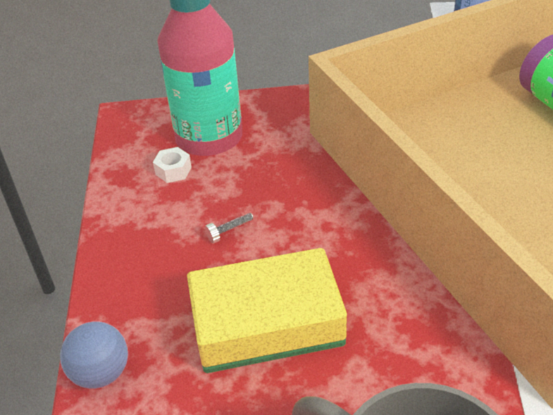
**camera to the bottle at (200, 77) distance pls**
21.9 in

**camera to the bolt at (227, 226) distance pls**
21.0 in

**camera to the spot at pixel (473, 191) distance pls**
21.8 in

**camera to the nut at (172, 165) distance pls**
22.8 in

